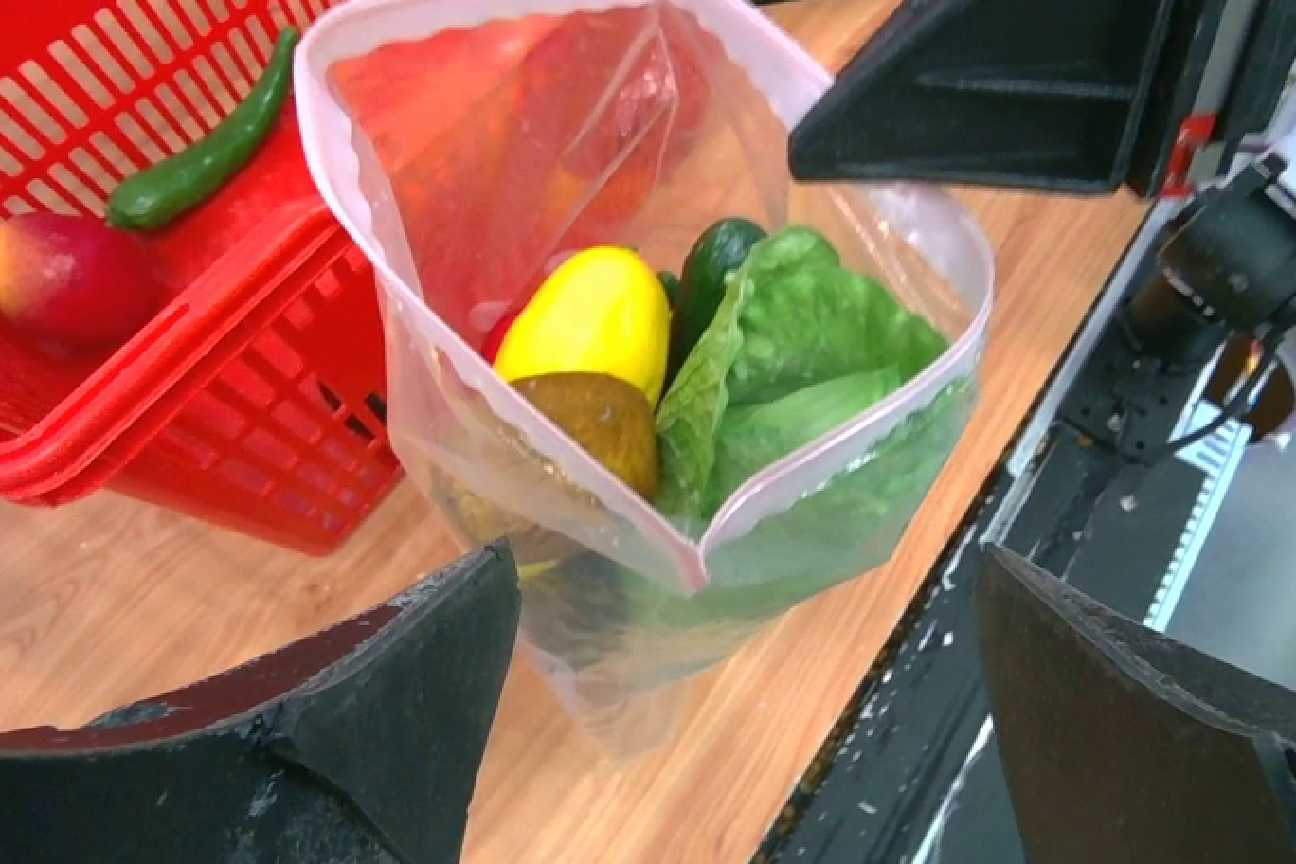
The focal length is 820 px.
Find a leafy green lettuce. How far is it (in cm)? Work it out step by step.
Location: (813, 345)
Edges: (658, 432), (878, 281)
Size in the image = sqrt((878 - 658)^2 + (432 - 281)^2) = 267 px
Real size ≈ 7.0 cm
Depth = focal length * real size / size in the image = 820 * 7.0 / 267 = 21.5 cm
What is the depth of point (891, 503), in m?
0.20
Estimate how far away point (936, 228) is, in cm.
20.8
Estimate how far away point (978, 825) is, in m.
0.43
